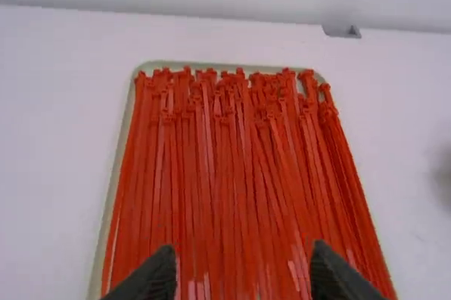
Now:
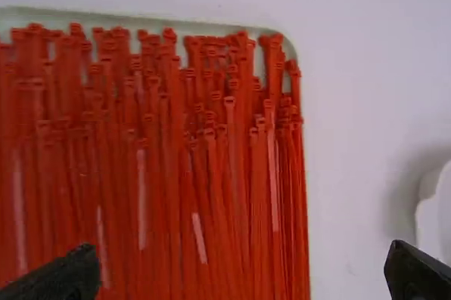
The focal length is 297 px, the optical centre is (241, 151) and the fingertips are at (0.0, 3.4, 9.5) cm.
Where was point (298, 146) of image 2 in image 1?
[338, 126]
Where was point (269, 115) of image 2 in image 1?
[311, 109]
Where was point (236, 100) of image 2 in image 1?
[286, 100]
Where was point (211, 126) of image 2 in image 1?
[271, 113]
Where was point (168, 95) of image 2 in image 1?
[241, 99]
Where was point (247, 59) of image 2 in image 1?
[290, 79]
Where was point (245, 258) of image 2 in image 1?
[308, 199]
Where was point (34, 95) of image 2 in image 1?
[161, 97]
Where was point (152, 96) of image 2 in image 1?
[231, 100]
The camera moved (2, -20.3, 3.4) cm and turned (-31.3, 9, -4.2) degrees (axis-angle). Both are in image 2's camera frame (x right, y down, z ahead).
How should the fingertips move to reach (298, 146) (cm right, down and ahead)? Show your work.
Same point in image 1: (338, 126)
Lens distortion: small
With the camera's turn undone = (338, 126) rotated by (31.3, -9, 4.2) degrees = (311, -52)
Shift in y = -52 - 146 = -198 px
Pixels from centre = -52 - 151 = -203 px
Depth = (focal length * move down - pixels from centre * move ahead) / shift = (297 * (-20.3) - (-203) * 3.4) / (-198) = (-6029.1 - (-690.2)) / (-198) = -5338.9 / (-198) = 27.0 cm
Right of the camera = (x - centre x) * depth / focal length = (298 - 241) * 27.0 / 297 = 5.2 cm
Down from the camera = (y - centre y) * depth / focal length = (146 - 151) * 27.0 / 297 = -0.5 cm
Offset = (right, down, depth) - fingertips = (5.2, -0.5, 27.0) - (0.0, 3.4, 9.5) = (5.2, -3.9, 17.5) cm
If I closed now, would that point be between the fingertips? no
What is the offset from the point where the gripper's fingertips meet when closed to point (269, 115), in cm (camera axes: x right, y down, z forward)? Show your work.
Same point in image 1: (311, 109)
Lens distortion: small
With the camera's turn undone = (311, 109) rotated by (31.3, -9, 4.2) degrees = (285, -82)
Shift in y = -82 - 115 = -197 px
Pixels from centre = -82 - 151 = -233 px
Depth = (focal length * move down - pixels from centre * move ahead) / shift = (297 * (-20.3) - (-233) * 3.4) / (-197) = (-6029.1 - (-792.2)) / (-197) = -5236.9 / (-197) = 26.6 cm
Right of the camera ≈ 2.4 cm
Down from the camera ≈ -3.1 cm
Offset = (right, down, depth) - fingertips = (2.4, -3.1, 26.6) - (0.0, 3.4, 9.5) = (2.4, -6.5, 17.1) cm
If I closed now, would that point be between the fingertips? no
